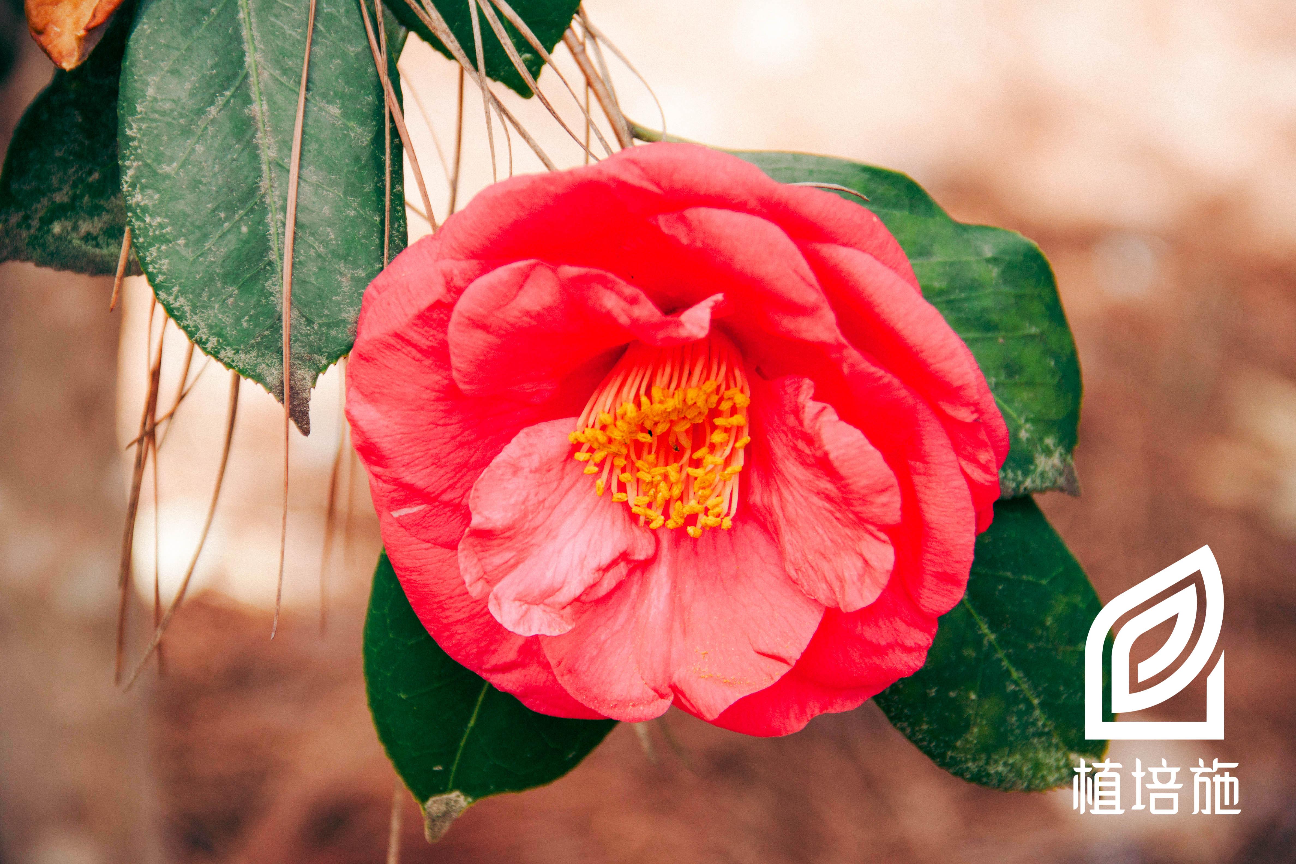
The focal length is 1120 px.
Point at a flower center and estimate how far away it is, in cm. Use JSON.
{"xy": [669, 434], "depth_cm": 17.3}
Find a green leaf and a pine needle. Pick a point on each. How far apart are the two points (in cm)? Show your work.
Green leaf: pixel (979, 310), depth ≈ 18.7 cm
Pine needle: pixel (136, 495), depth ≈ 17.9 cm
Difference across the image ≈ 14.1 cm
Depth difference = 18.7 - 17.9 = 0.8 cm
Total distance = √(difference across the image² + depth difference²) = √(14.1² + 0.8²) = 14.1 cm
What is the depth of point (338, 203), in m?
0.150
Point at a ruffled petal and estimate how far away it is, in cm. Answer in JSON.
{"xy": [687, 627], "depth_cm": 15.7}
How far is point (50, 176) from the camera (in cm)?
17.1
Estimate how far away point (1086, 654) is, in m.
0.195
